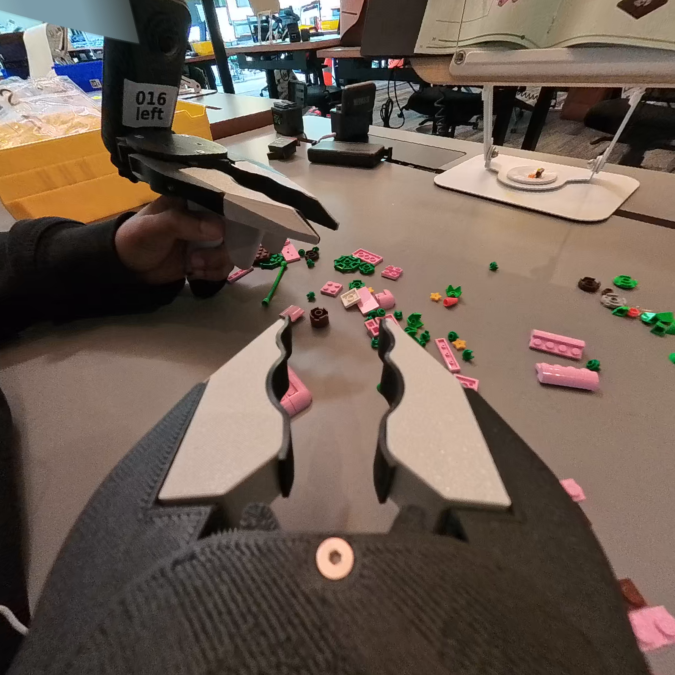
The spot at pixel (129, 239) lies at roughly 24.6 centimeters from the camera.
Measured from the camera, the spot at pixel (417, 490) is 6.6 centimeters away.
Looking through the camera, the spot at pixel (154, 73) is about 21.2 centimeters away.
